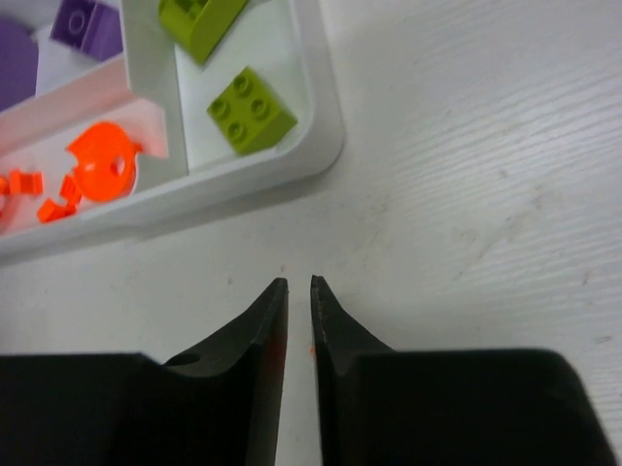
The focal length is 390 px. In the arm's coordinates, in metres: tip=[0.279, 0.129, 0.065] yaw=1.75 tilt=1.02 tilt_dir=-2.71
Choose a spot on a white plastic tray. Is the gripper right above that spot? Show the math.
White plastic tray: pixel (152, 89)
Spot straight below the gripper: (337, 282)
Offset right in the image ≈ -0.090 m
Offset up in the image ≈ 0.103 m
Image right, in the arm's axes = (cos(yaw), sin(yaw)) = (cos(1.75), sin(1.75)) = (-0.178, 0.984)
Image up, in the arm's axes = (-sin(yaw), cos(yaw)) = (-0.984, -0.178)
Move = offset right × image right + offset up × image up = -0.090 × (-0.178, 0.984) + 0.103 × (-0.984, -0.178) = (-0.085, -0.107) m
Target = tip + move = (0.279, 0.129) + (-0.085, -0.107) = (0.194, 0.022) m
Distance to move = √((-0.085)² + (-0.107)²) = 0.137 m
Lined up (within 0.02 m)? 0.137 ≥ 0.02, so no
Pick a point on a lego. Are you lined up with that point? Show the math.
Lego: pixel (249, 116)
Spot straight below the gripper: (337, 282)
Offset right in the image ≈ -0.033 m
Offset up in the image ≈ 0.080 m
Image right, in the arm's axes = (cos(yaw), sin(yaw)) = (cos(1.75), sin(1.75)) = (-0.178, 0.984)
Image up, in the arm's axes = (-sin(yaw), cos(yaw)) = (-0.984, -0.178)
Move = offset right × image right + offset up × image up = -0.033 × (-0.178, 0.984) + 0.080 × (-0.984, -0.178) = (-0.073, -0.047) m
Target = tip + move = (0.279, 0.129) + (-0.073, -0.047) = (0.206, 0.082) m
Distance to move = √((-0.073)² + (-0.047)²) = 0.087 m
Lined up (within 0.02 m)? 0.087 ≥ 0.02, so no
